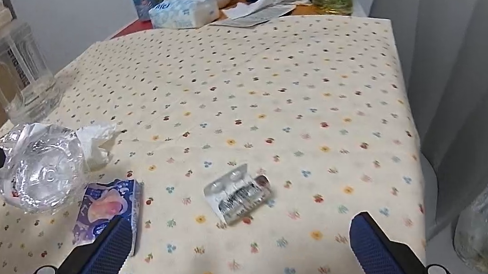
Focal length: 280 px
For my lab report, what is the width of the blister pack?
47 millimeters
